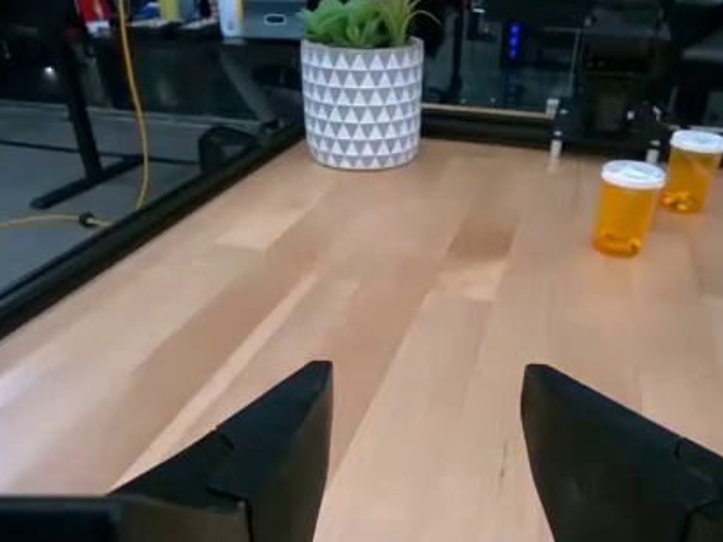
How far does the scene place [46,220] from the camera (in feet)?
7.79

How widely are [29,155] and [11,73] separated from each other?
977mm

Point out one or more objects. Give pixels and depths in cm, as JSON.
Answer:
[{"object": "amber bottles", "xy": [627, 206], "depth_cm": 43.4}]

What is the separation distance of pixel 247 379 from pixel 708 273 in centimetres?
35.4

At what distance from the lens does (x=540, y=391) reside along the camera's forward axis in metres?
0.09

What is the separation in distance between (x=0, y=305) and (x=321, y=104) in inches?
14.77

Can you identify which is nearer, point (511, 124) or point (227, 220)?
point (227, 220)

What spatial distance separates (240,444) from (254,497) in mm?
11

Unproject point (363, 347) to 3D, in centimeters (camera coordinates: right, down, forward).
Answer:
(0.1, 4.8, 35.5)

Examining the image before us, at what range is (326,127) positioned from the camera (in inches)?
24.98

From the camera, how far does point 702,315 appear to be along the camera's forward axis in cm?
37.8

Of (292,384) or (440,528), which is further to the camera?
(440,528)

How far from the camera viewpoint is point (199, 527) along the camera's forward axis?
47 millimetres

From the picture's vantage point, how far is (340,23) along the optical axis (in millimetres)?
602

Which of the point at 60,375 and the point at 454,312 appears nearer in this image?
the point at 60,375

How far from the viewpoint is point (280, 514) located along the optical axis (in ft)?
0.23

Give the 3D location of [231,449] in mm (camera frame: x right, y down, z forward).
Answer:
(-16, 22, 70)

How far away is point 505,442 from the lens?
282mm
